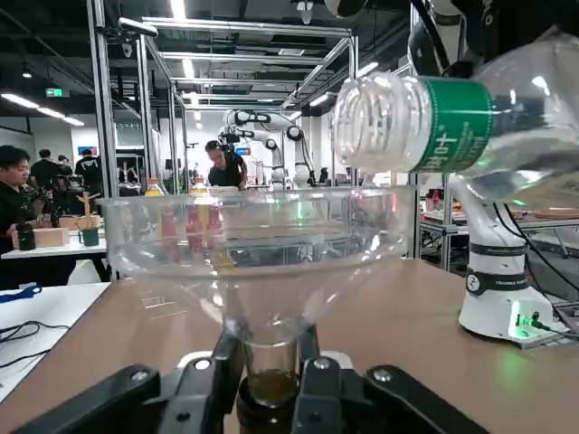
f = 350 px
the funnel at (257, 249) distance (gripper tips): 0.07 meters.
